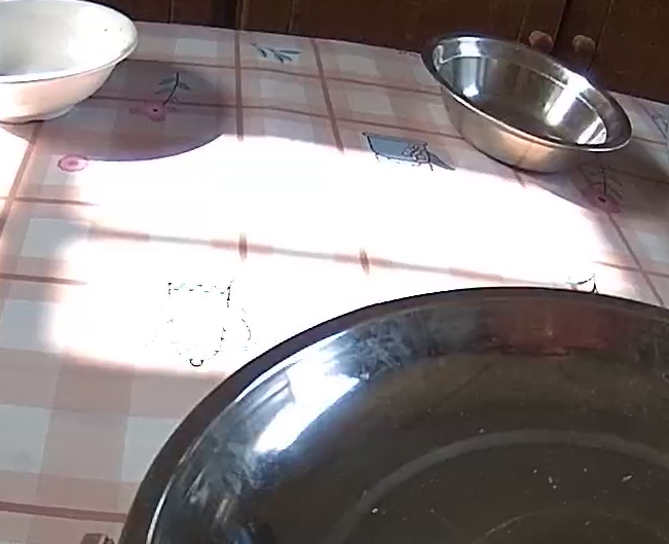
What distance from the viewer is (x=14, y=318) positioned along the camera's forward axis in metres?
0.345

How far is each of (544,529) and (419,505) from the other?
0.116 ft

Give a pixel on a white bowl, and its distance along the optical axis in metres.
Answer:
[24, 57], 0.523 metres

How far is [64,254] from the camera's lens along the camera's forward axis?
0.388 meters

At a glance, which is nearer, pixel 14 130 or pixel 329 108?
pixel 14 130

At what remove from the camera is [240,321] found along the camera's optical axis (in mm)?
376

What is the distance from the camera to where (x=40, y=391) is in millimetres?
316

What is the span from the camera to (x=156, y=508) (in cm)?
14.8

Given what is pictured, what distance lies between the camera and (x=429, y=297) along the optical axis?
219mm

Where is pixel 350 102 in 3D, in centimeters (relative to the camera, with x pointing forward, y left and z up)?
(58.9, -1.6, 13.2)

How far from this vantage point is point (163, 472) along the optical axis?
157mm

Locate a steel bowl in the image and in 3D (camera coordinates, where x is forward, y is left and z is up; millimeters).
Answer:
[530, 99], at (617, -167, 145)

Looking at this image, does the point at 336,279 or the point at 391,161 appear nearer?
the point at 336,279

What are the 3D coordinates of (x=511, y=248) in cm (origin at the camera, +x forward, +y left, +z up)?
(47.9, -11.3, 1.7)

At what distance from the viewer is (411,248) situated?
0.453 metres

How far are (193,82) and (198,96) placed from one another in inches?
0.93

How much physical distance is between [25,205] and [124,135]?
0.102 meters

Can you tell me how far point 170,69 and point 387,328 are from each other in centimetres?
43.3

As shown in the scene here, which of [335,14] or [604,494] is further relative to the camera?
[335,14]
